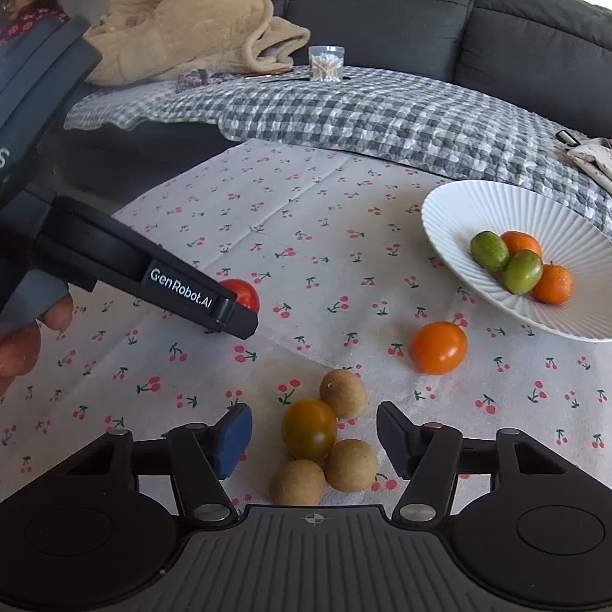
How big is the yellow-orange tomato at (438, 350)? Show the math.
Actual span ≈ 3.2 cm
Opposite edges: (438, 321), (438, 374)
Span in pixels = 374 - 321 = 53 px
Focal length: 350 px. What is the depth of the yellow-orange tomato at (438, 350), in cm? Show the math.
Depth = focal length × actual span / span in pixels = 350 × 3.2 / 53 = 21.1 cm
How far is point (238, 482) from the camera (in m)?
0.168
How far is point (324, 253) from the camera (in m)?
0.296
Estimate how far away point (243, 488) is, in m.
0.166
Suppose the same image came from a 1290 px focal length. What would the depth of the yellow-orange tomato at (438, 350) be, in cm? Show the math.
Depth = focal length × actual span / span in pixels = 1290 × 3.2 / 53 = 77.9 cm
